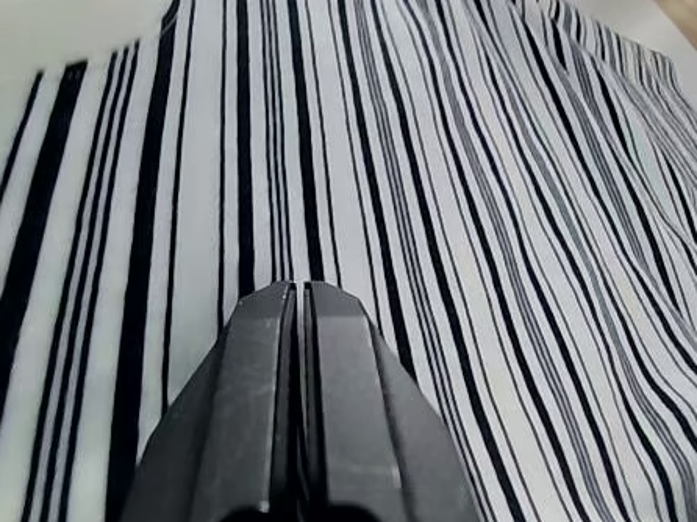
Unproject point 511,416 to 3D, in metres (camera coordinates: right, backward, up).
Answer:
(0.044, -0.133, -0.042)

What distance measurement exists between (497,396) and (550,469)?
0.071 ft

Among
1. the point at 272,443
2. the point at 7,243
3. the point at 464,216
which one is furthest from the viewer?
the point at 464,216

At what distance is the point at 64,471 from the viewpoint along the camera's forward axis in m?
0.076

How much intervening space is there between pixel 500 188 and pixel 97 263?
148 mm

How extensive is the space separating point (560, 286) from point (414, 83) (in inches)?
3.80

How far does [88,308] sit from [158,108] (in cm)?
6.0

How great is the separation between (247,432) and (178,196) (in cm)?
7.0

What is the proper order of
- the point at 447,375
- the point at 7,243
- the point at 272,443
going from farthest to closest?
the point at 447,375 → the point at 7,243 → the point at 272,443

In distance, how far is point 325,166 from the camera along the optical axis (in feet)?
0.477

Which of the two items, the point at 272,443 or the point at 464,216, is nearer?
the point at 272,443

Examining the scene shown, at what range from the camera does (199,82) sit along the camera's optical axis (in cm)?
13.4

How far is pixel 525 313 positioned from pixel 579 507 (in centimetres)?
5.6

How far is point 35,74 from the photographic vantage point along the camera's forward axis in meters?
0.113

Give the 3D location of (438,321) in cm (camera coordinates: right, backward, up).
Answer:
(2.5, -13.6, -1.7)

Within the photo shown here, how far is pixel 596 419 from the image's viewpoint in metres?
0.146

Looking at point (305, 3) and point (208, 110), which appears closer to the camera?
point (208, 110)

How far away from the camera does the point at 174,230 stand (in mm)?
107

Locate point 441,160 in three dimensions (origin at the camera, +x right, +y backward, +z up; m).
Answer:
(0.034, -0.178, 0.037)

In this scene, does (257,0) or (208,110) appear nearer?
(208,110)

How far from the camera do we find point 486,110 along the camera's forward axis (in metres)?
0.215

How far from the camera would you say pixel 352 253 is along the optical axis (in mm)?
131

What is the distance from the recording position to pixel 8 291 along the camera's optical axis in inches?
3.33
